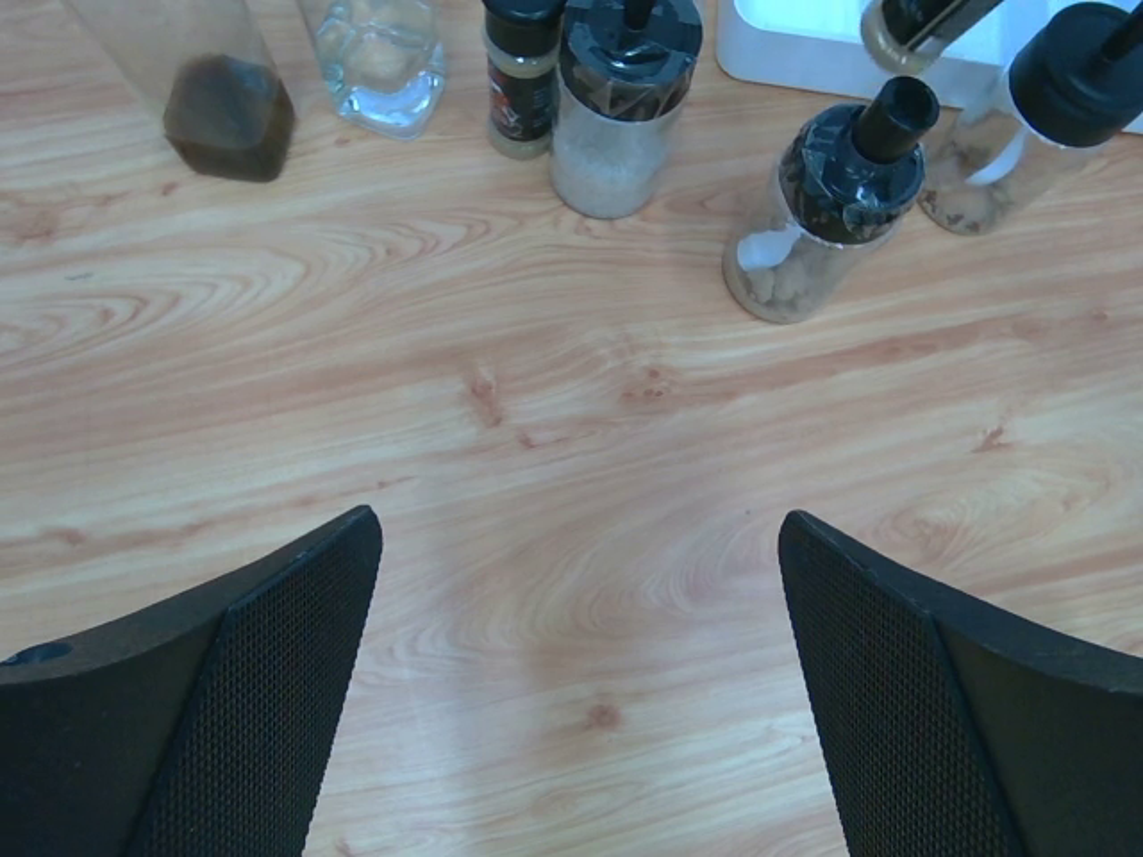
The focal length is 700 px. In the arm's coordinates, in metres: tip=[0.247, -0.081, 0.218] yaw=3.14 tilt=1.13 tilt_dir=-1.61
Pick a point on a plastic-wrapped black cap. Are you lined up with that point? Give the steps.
Plastic-wrapped black cap: pixel (629, 72)
Going straight down, the gripper lands at: (550, 583)
Error right in the image ≈ 0.027 m
Error up in the image ≈ 0.205 m
Image right, in the arm's axes = (cos(yaw), sin(yaw)) = (cos(3.14), sin(3.14)) = (-1.000, 0.002)
Image up, in the arm's axes = (-sin(yaw), cos(yaw)) = (-0.002, -1.000)
Move = error right · image right + error up · image up = 0.027 · (-1.000, 0.002) + 0.205 · (-0.002, -1.000) = (-0.027, -0.205) m
Goal = tip + move = (0.247, -0.081) + (-0.027, -0.205) = (0.220, -0.286) m
Length of the move = √((-0.027)² + (-0.205)²) = 0.207 m
Lined up (within 0.02 m)? 0.207 ≥ 0.02, so no
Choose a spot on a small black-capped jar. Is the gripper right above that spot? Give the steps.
Small black-capped jar: pixel (522, 27)
Going straight down, the gripper lands at: (550, 583)
Error right in the image ≈ -0.020 m
Error up in the image ≈ 0.235 m
Image right, in the arm's axes = (cos(yaw), sin(yaw)) = (cos(3.14), sin(3.14)) = (-1.000, 0.002)
Image up, in the arm's axes = (-sin(yaw), cos(yaw)) = (-0.002, -1.000)
Move = error right · image right + error up · image up = -0.020 · (-1.000, 0.002) + 0.235 · (-0.002, -1.000) = (0.020, -0.235) m
Goal = tip + move = (0.247, -0.081) + (0.020, -0.235) = (0.267, -0.316) m
Length of the move = √(0.020² + (-0.235)²) = 0.236 m
Lined up (within 0.02 m)? 0.236 ≥ 0.02, so no
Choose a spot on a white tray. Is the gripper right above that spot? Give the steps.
White tray: pixel (783, 43)
Going straight down, the gripper lands at: (550, 583)
Error right in the image ≈ 0.125 m
Error up in the image ≈ 0.298 m
Image right, in the arm's axes = (cos(yaw), sin(yaw)) = (cos(3.14), sin(3.14)) = (-1.000, 0.002)
Image up, in the arm's axes = (-sin(yaw), cos(yaw)) = (-0.002, -1.000)
Move = error right · image right + error up · image up = 0.125 · (-1.000, 0.002) + 0.298 · (-0.002, -1.000) = (-0.126, -0.298) m
Goal = tip + move = (0.247, -0.081) + (-0.126, -0.298) = (0.121, -0.379) m
Length of the move = √((-0.126)² + (-0.298)²) = 0.324 m
Lined up (within 0.02 m)? 0.324 ≥ 0.02, so no
